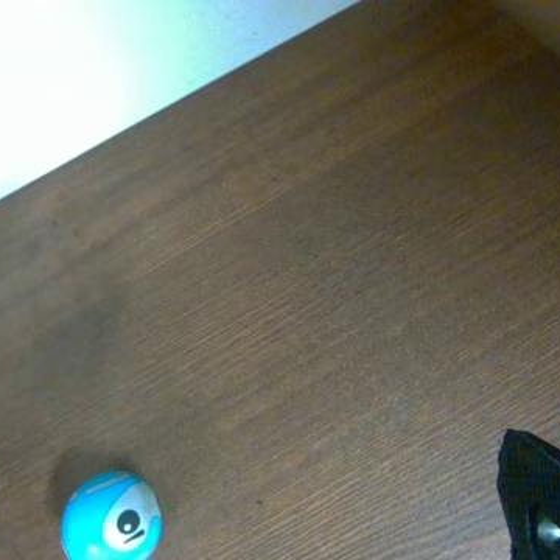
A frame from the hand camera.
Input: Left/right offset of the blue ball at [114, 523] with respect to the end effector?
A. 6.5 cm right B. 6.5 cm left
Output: B.
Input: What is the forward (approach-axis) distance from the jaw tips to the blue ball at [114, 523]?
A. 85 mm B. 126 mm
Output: B.
